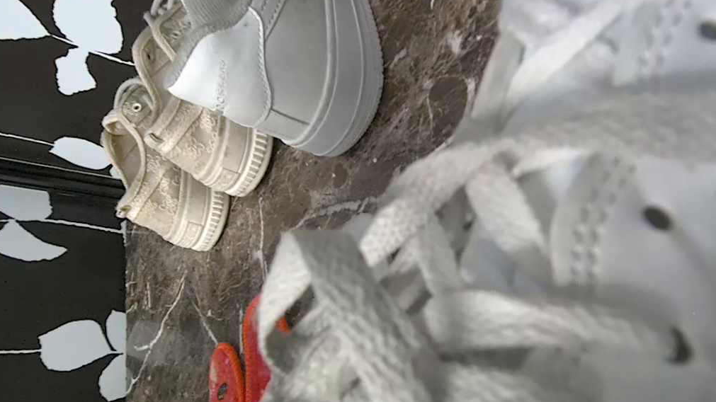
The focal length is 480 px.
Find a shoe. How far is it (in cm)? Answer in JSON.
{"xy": [167, 201], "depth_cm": 43.9}
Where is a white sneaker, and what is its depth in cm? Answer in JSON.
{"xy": [219, 151], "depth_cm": 37.5}
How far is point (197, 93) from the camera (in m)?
0.247
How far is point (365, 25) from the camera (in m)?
0.295
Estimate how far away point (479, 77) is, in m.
0.237
